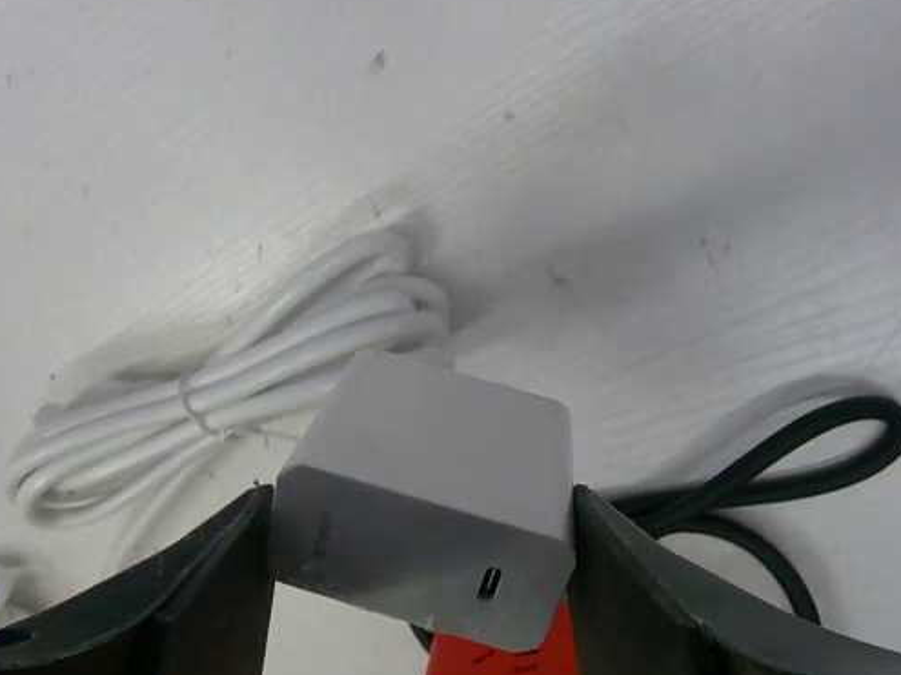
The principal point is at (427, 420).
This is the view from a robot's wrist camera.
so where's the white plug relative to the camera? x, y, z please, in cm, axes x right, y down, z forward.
(0.1, 0.7, 13.3)
